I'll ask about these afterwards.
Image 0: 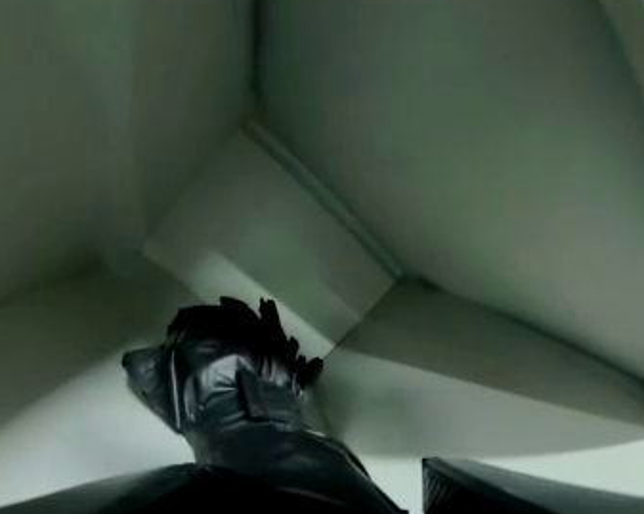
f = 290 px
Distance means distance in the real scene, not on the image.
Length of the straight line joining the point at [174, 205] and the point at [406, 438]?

33.9 centimeters

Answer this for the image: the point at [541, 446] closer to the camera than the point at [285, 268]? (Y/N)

Y

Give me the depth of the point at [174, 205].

31.3 centimeters

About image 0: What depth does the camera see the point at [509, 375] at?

18.6 centimeters

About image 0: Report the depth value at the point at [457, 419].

19.0 centimeters

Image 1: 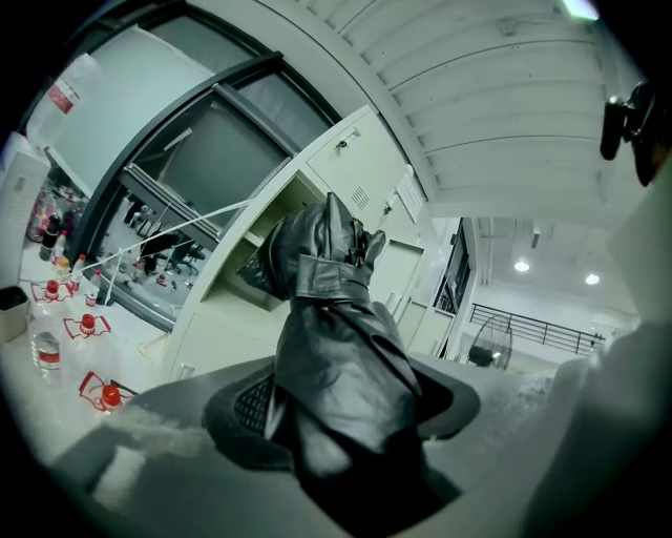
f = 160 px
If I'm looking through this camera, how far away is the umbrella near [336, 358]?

7.6 centimeters

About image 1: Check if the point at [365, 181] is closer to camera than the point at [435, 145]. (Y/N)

Y

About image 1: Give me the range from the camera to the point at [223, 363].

32.7 centimeters

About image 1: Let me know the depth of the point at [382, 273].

41.4 centimeters

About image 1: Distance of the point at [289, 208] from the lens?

71.2 centimeters

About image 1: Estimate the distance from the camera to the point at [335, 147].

42.5 centimeters

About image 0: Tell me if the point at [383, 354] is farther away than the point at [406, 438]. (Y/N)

Y

